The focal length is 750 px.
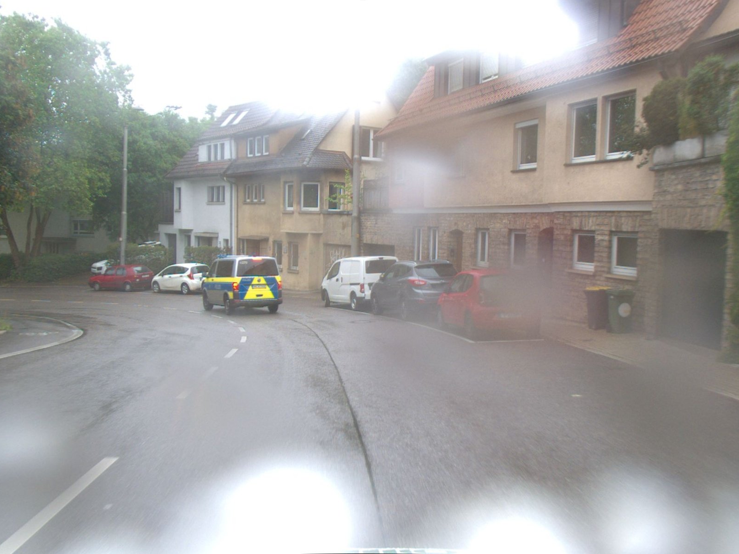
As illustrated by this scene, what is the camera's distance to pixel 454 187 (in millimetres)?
26165

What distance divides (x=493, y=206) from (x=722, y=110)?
38.6 ft

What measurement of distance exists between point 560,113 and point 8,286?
39.7 m

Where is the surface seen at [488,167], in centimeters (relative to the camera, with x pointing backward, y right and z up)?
(-2382, 379, 332)

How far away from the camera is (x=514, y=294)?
16.6 metres

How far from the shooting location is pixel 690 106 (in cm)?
1260

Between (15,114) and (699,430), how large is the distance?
2348cm

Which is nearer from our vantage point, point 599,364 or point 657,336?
point 599,364

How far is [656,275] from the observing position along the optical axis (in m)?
14.9

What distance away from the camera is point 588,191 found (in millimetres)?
18119

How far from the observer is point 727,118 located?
12.4 meters

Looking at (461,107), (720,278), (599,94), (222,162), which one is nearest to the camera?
(720,278)

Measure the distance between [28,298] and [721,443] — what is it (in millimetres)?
38890

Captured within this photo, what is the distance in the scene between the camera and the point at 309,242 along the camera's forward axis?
1443 inches

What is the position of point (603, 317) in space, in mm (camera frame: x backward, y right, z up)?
(-17185, 5381, -890)

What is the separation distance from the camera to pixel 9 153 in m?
25.0

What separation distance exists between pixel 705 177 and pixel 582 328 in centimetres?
504

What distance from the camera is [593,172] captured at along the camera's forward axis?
17.9 meters

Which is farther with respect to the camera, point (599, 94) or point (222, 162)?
point (222, 162)

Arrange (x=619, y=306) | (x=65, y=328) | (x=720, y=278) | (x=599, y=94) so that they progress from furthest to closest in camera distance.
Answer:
1. (x=65, y=328)
2. (x=599, y=94)
3. (x=619, y=306)
4. (x=720, y=278)

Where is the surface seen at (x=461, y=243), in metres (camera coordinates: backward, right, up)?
(-26.85, 3.32, 1.16)

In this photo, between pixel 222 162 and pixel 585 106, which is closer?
pixel 585 106

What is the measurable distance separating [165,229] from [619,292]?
135ft
